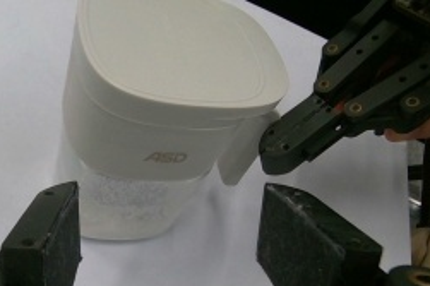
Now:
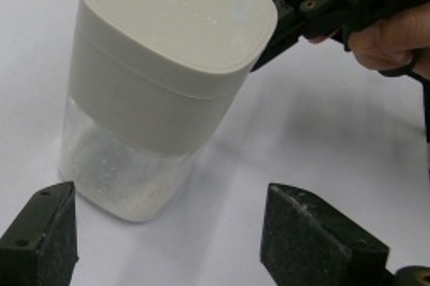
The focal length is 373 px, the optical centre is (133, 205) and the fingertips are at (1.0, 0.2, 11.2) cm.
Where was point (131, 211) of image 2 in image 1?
[130, 230]
